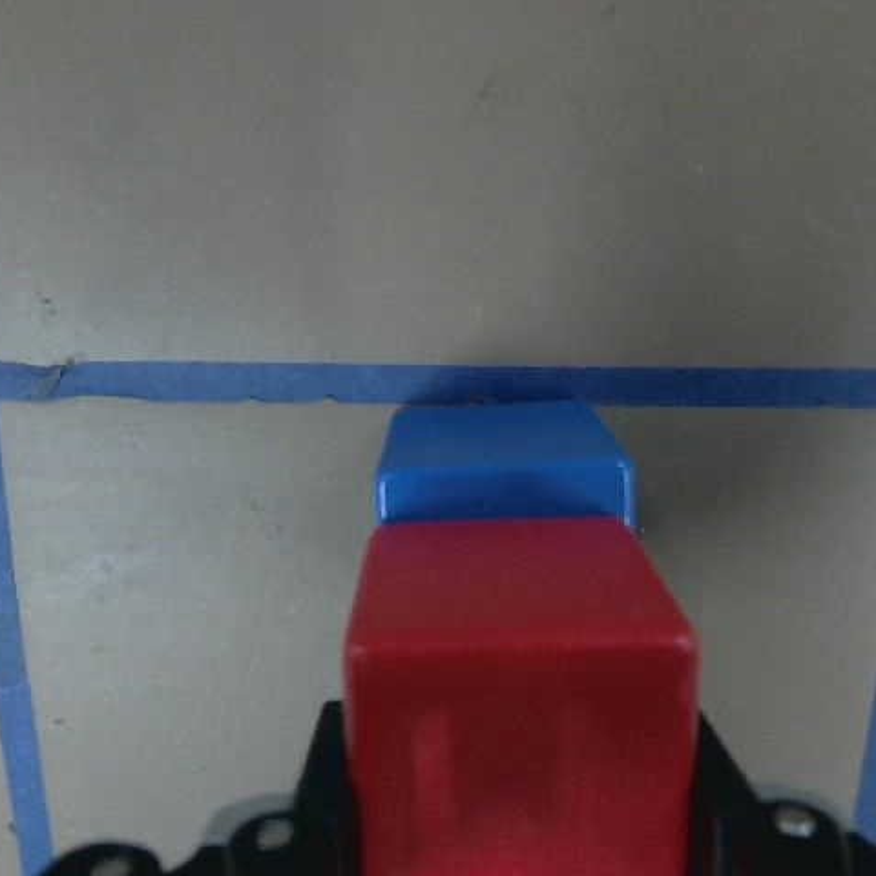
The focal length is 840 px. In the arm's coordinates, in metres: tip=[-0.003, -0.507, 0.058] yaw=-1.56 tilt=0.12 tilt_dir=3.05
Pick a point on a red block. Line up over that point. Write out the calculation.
Red block: pixel (522, 656)
Spot straight below the gripper: (508, 749)
Gap right in the image ≈ 0.000 m
Gap up in the image ≈ 0.034 m
Image right, in the arm's axes = (cos(yaw), sin(yaw)) = (cos(-1.56), sin(-1.56)) = (0.011, -1.000)
Image up, in the arm's axes = (-sin(yaw), cos(yaw)) = (1.000, 0.011)
Move = gap right · image right + gap up · image up = 0.000 · (0.011, -1.000) + 0.034 · (1.000, 0.011) = (0.034, 0.000) m
Target = tip + move = (-0.003, -0.507) + (0.034, 0.000) = (0.031, -0.507) m
Length of the move = √(0.034² + 0.000²) = 0.034 m
Already lined up (within 0.02 m)? 0.034 ≥ 0.02, so no
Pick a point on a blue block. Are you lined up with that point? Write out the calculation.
Blue block: pixel (542, 457)
Spot straight below the gripper: (508, 749)
Gap right in the image ≈ 0.008 m
Gap up in the image ≈ 0.053 m
Image right, in the arm's axes = (cos(yaw), sin(yaw)) = (cos(-1.56), sin(-1.56)) = (0.011, -1.000)
Image up, in the arm's axes = (-sin(yaw), cos(yaw)) = (1.000, 0.011)
Move = gap right · image right + gap up · image up = 0.008 · (0.011, -1.000) + 0.053 · (1.000, 0.011) = (0.053, -0.007) m
Target = tip + move = (-0.003, -0.507) + (0.053, -0.007) = (0.050, -0.514) m
Length of the move = √(0.053² + (-0.007)²) = 0.053 m
Lined up (within 0.02 m)? 0.053 ≥ 0.02, so no
